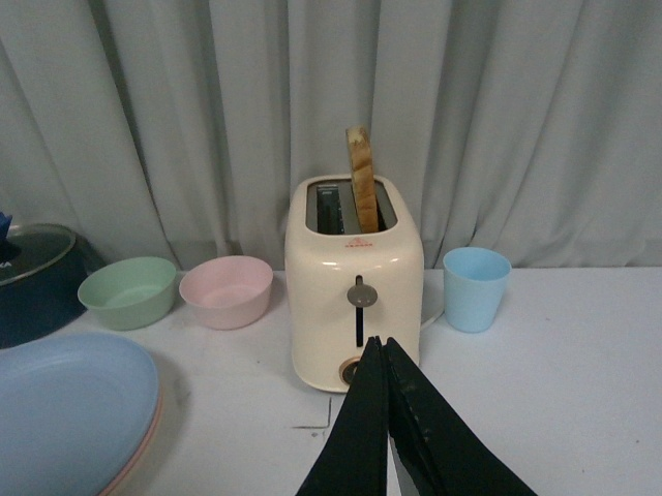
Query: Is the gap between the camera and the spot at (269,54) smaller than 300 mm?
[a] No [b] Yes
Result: a
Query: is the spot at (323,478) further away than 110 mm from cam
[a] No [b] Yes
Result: a
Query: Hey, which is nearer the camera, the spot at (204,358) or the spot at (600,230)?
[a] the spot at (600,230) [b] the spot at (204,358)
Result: b
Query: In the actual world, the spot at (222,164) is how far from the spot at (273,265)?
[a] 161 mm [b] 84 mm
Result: a
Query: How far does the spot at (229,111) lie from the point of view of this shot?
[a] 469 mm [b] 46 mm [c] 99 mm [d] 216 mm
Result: a
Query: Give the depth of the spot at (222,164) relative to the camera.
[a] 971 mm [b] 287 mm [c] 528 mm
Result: c
